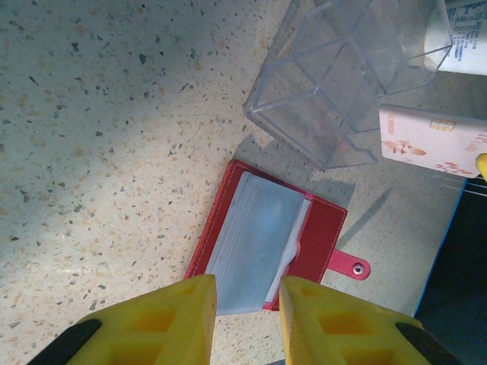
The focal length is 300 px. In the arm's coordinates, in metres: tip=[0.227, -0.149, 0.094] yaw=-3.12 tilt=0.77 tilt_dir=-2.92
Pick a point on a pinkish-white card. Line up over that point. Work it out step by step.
Pinkish-white card: pixel (430, 140)
Spot straight below the gripper: (135, 210)
Gap right in the image ≈ 0.123 m
Gap up in the image ≈ 0.032 m
Image right, in the arm's axes = (cos(yaw), sin(yaw)) = (cos(-3.12), sin(-3.12)) = (-1.000, -0.022)
Image up, in the arm's axes = (-sin(yaw), cos(yaw)) = (0.022, -1.000)
Move = gap right × image right + gap up × image up = 0.123 × (-1.000, -0.022) + 0.032 × (0.022, -1.000) = (-0.122, -0.035) m
Goal = tip + move = (0.227, -0.149) + (-0.122, -0.035) = (0.105, -0.184) m
Length of the move = √((-0.122)² + (-0.035)²) = 0.127 m
Lined up before the move (within 0.02 m)? 0.127 ≥ 0.02, so no
